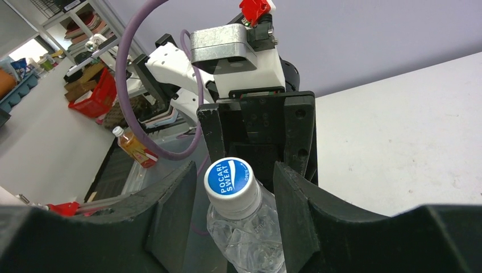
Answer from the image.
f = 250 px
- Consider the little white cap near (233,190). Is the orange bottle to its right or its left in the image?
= left
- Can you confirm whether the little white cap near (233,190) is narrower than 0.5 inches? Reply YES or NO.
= NO.
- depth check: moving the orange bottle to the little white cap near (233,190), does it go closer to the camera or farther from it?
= closer
